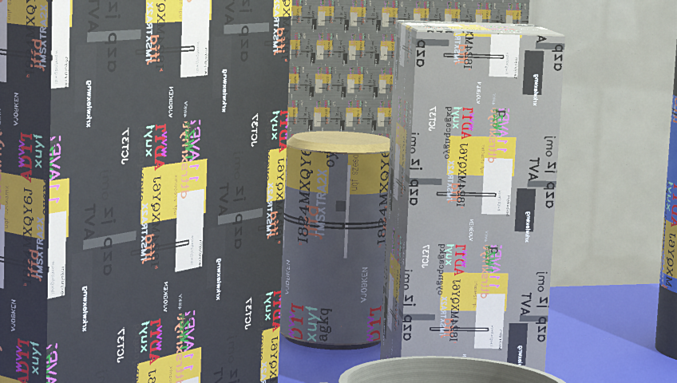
Tell me the distance from the viewpoint to the can near (334, 239). Reply in plain English. Answer: 42.3 inches from the camera.
Using depth, how far is the point at (250, 112) from the can near (334, 239)? Reply in plain English. Answer: 6.0 inches or so.
How far does the point at (343, 190) sit from the box near (472, 191)? Reply in plain English. Answer: I'd say 5.3 inches.
Distance of the box near (472, 191) from the lens? Reply in plain English. Answer: The depth is 37.5 inches.
Which one's nearer, the point at (250, 112) or the point at (388, 61)? Reply in plain English. Answer: The point at (250, 112), by the look of it.
The point at (289, 121) further away than the point at (556, 315)? True or false? Answer: true
What's the distance from my viewpoint to the point at (343, 190)? Reply in plain English. Answer: The depth is 42.1 inches.
